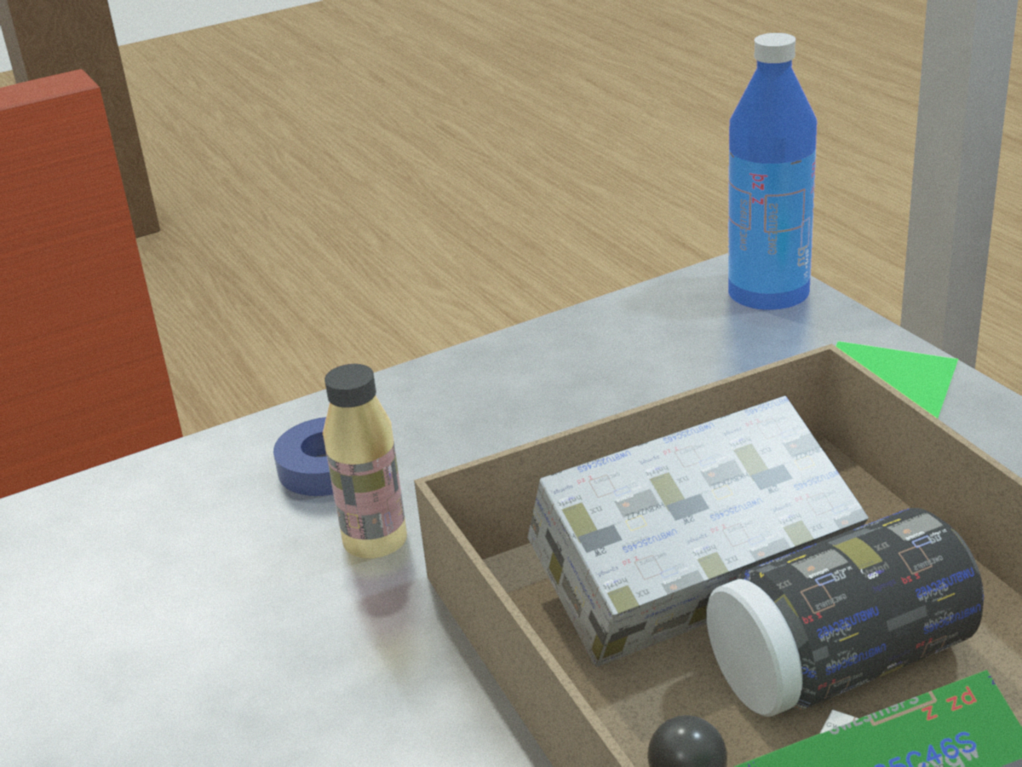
Prompt: Is the camera more than 0.3 m away from the jar at (845,611)? Return a boolean.
Response: true

Prompt: Is the camera more than 0.3 m away from the bottle at (363,464)? Return a boolean.
Response: true

Prompt: Is the camera more than 1 m away from the box at (683,523)? Return a boolean.
Response: false

Prompt: Is the camera more than 8 m away from the surface at (254,323)? Return a boolean.
Response: false

